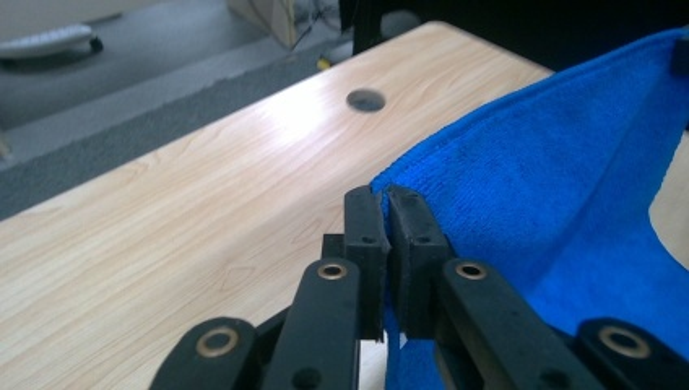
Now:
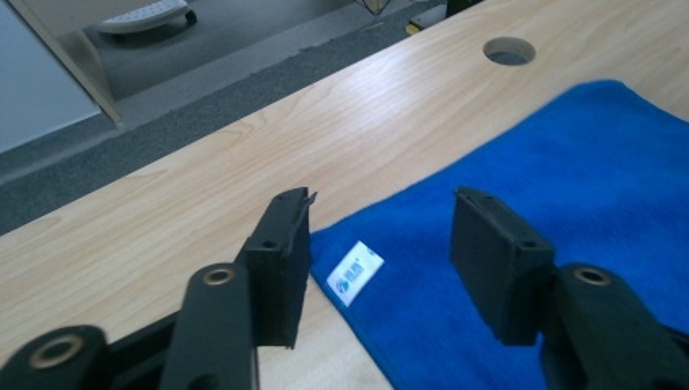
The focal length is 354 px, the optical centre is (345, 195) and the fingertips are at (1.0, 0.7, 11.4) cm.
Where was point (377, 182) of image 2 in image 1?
[252, 210]
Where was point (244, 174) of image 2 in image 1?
[137, 208]
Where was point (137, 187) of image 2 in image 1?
[30, 224]
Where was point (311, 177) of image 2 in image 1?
[197, 208]
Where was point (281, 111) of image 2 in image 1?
[175, 151]
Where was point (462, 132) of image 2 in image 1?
[323, 166]
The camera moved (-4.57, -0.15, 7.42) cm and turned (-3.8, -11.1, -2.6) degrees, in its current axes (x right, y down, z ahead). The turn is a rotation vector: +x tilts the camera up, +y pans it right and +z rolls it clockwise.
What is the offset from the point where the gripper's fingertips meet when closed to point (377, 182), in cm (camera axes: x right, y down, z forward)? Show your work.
In image 1: (252, 210)
Lens distortion: small
With the camera's turn undone = (252, 210) rotated by (3.8, 11.1, 2.6) degrees = (323, 184)
Parallax in x = 323 − 377 = -54 px
Pixels from centre = 323 − 345 = -22 px
Depth = (focal length × move right − pixels from centre × move ahead) ÷ parallax = (354 × (-4.57) − (-22) × 7.42) ÷ (-54) = (-1617.78 − (-163.24)) ÷ (-54) = -1454.54 ÷ (-54) = 26.9 cm
Right of the camera = (x − centre x) × depth ÷ focal length = (377 − 345) × 26.9 ÷ 354 = 2.4 cm
Down from the camera = (y − centre y) × depth ÷ focal length = (182 − 195) × 26.9 ÷ 354 = -1.0 cm
From the fingertips = (right, down, depth) − fingertips = (2.4, -1.0, 26.9) − (1.0, 0.7, 11.4) = (1.4, -1.7, 15.5) cm
If I closed now, would that point be between the fingertips? no
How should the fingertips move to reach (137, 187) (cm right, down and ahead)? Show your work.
In image 1: (30, 224)
Lens distortion: small
With the camera's turn undone = (30, 224) rotated by (3.8, 11.1, 2.6) degrees = (136, 187)
Parallax in x = 136 − 137 = -1 px, too small to triangulate
Estimated depth ≈ 28.8 cm
Right of the camera ≈ -17.1 cm
Down from the camera ≈ -0.6 cm
From the fingertips = (right, down, depth) − fingertips = (-17.1, -0.6, 28.8) − (1.0, 0.7, 11.4) = (-18.1, -1.3, 17.4) cm
If I closed now, would that point be between the fingertips? no
